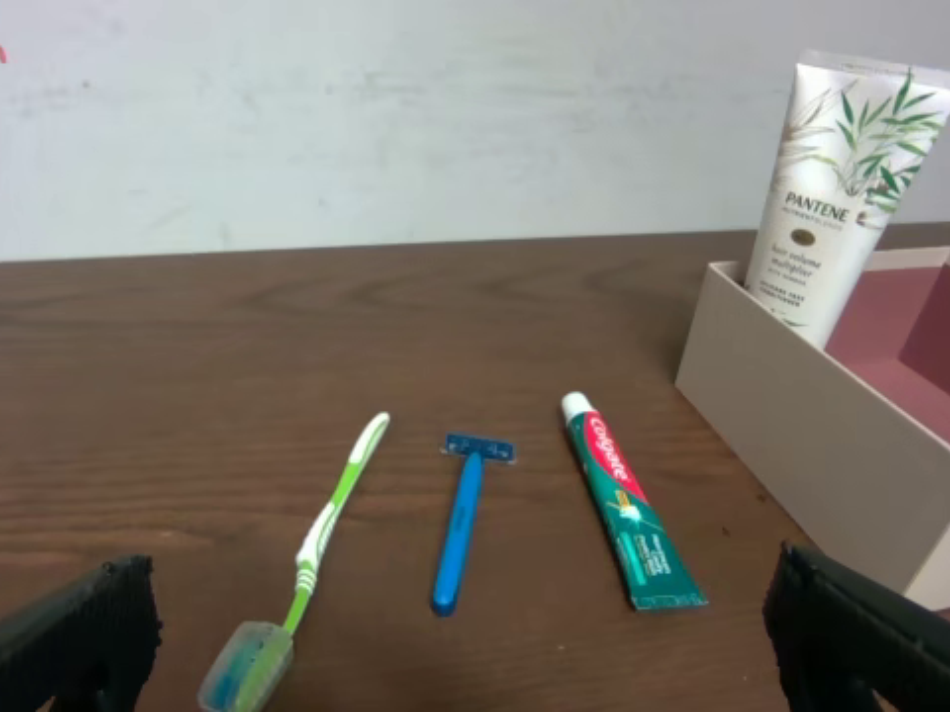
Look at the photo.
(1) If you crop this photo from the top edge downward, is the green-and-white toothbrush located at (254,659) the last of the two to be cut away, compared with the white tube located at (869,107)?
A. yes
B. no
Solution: A.
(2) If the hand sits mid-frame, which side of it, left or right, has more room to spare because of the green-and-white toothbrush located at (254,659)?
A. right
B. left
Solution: A.
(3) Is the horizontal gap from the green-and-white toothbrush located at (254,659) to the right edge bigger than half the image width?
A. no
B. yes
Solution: B.
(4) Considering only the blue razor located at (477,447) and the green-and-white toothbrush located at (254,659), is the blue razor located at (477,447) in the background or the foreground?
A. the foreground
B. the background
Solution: B.
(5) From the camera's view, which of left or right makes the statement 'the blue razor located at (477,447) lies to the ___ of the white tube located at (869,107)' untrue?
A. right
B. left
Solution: A.
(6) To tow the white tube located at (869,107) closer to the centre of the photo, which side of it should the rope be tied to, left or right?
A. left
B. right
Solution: A.
